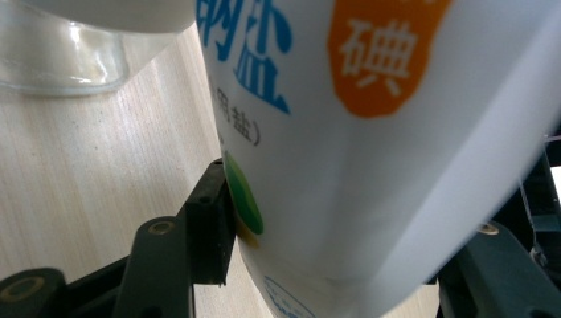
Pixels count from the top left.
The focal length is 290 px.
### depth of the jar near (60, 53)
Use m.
Approx. 0.137 meters.

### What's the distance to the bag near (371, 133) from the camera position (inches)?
Approx. 1.7 inches.

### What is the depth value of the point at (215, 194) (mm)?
Approx. 78 millimeters.

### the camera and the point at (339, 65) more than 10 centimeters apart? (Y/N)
N.

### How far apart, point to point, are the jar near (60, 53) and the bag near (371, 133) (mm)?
Approx. 159 millimeters.

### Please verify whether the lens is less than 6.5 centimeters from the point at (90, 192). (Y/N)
N.

